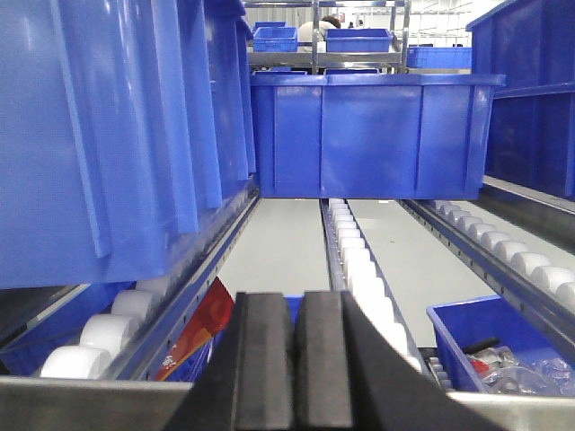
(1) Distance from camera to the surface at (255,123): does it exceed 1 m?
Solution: no
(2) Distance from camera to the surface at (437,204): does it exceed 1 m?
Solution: no
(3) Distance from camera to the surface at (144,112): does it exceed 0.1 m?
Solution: yes
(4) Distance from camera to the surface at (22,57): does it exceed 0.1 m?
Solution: yes
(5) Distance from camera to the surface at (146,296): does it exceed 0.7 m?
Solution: no
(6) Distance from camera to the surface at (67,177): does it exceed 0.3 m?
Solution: no
